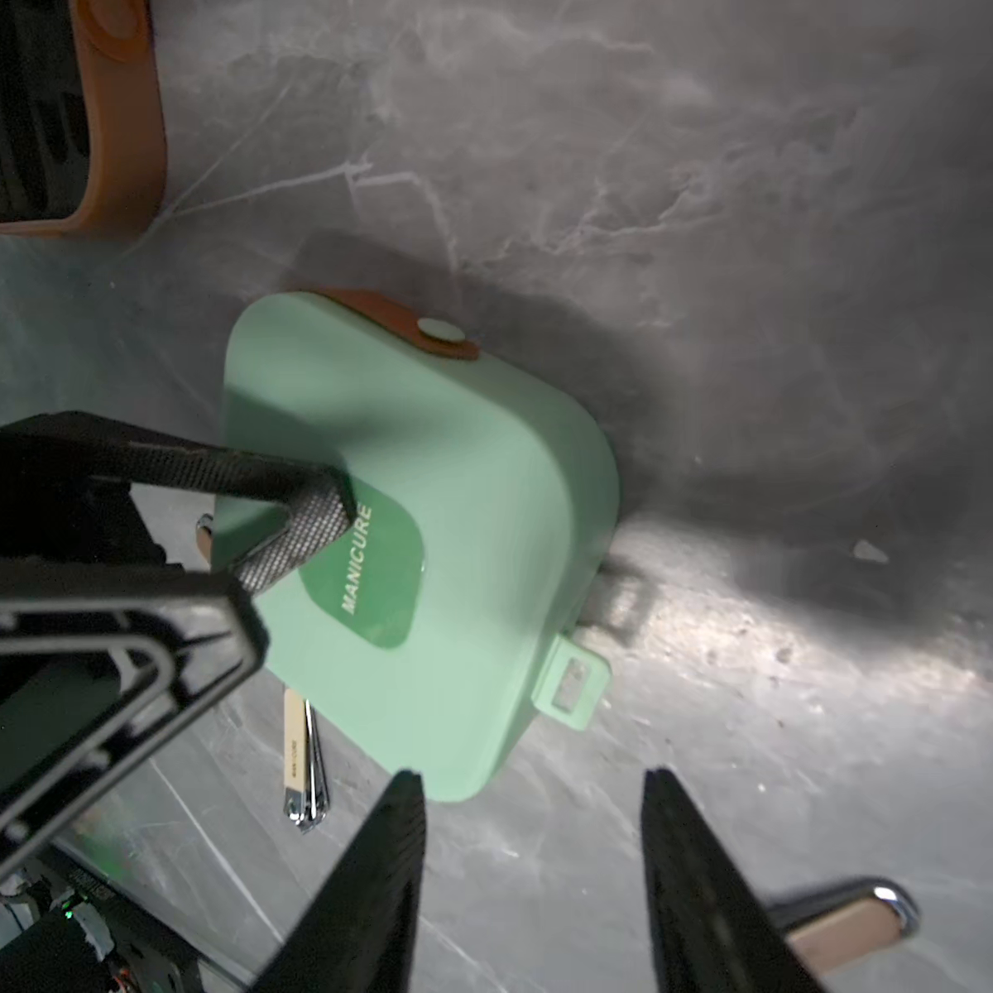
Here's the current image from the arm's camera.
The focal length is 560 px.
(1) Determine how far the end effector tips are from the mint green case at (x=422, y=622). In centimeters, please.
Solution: 4.3 centimetres.
